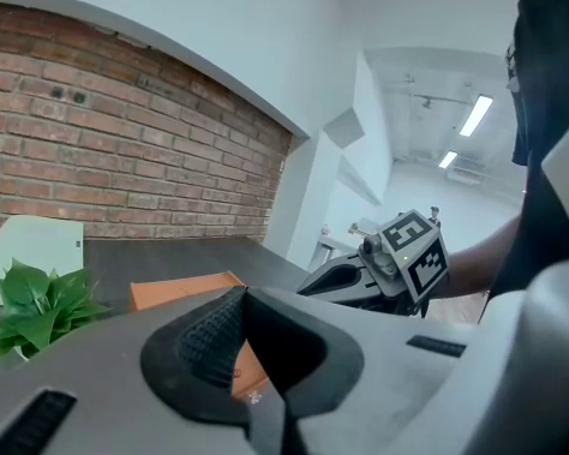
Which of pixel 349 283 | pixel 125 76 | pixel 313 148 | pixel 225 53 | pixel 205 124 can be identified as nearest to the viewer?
pixel 349 283

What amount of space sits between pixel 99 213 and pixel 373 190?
3545 millimetres

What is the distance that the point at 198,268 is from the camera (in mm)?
570

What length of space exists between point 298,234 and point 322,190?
353 millimetres

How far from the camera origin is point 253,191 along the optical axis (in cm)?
100.3

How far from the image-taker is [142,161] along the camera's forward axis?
0.473 meters

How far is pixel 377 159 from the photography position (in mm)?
2757

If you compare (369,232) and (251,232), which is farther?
(369,232)

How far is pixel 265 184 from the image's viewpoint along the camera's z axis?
107.0 cm

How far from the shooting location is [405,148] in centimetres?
388.0

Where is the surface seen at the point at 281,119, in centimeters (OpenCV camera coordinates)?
(0.2, -55.8, 84.3)

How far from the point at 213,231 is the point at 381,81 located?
9.503ft

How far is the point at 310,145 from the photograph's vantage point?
105.5 centimetres

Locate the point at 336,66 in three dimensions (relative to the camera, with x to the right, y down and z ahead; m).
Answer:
(0.383, -0.988, 0.888)

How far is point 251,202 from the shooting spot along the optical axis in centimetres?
101.8

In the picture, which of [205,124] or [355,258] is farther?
[205,124]

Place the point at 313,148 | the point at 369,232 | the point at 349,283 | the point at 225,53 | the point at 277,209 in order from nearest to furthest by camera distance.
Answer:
the point at 349,283, the point at 225,53, the point at 313,148, the point at 277,209, the point at 369,232

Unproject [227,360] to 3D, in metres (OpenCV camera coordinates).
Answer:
(-0.027, 0.072, 0.085)

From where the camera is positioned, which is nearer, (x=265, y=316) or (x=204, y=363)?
(x=204, y=363)

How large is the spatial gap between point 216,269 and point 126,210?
39.1 centimetres

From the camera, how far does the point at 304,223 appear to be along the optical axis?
1204mm

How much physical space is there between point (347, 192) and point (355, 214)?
906mm

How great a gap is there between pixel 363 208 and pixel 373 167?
4.126 ft
